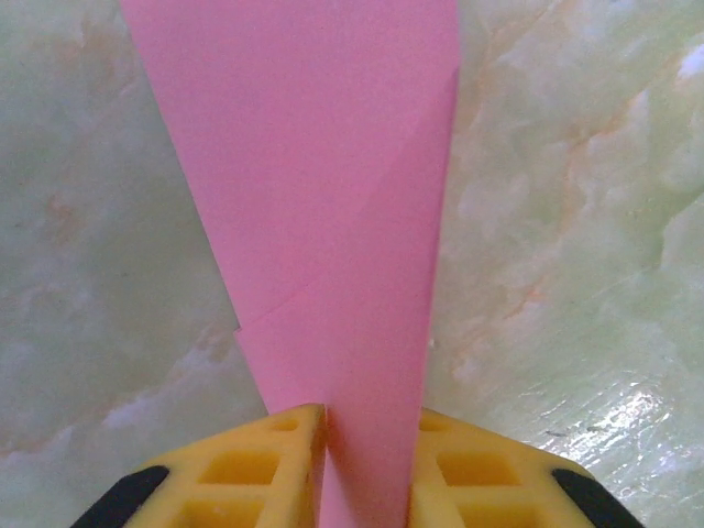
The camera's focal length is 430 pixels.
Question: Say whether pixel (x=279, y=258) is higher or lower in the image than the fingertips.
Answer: Higher.

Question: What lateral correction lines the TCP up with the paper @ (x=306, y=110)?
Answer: Left 1.5cm.

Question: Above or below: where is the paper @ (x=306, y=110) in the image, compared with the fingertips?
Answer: Above.

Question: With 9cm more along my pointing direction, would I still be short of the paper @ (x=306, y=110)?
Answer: No.

